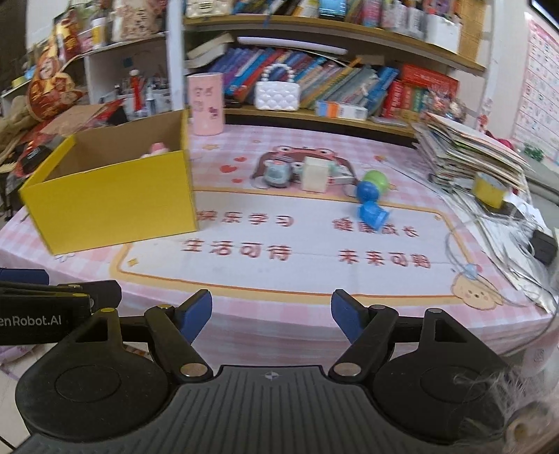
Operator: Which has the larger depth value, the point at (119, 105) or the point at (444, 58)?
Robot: point at (119, 105)
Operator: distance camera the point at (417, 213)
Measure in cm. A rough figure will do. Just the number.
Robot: 41
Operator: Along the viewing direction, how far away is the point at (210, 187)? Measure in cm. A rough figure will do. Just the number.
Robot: 44
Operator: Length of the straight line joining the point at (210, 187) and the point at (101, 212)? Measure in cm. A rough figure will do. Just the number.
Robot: 20
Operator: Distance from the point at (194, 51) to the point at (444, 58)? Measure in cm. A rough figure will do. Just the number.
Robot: 79
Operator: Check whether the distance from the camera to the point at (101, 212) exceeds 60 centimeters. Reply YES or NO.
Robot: NO
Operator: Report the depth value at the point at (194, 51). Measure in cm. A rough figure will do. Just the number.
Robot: 62
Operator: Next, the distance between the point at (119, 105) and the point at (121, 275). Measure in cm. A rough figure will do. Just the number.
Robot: 73
